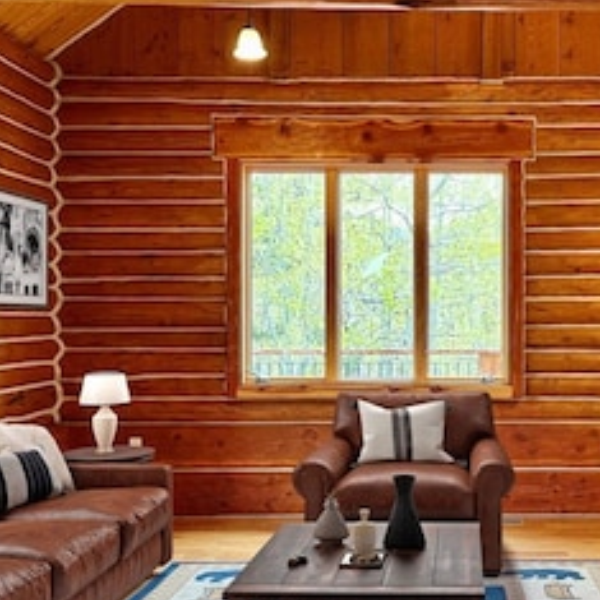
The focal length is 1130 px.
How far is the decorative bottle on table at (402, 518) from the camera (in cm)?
443.8
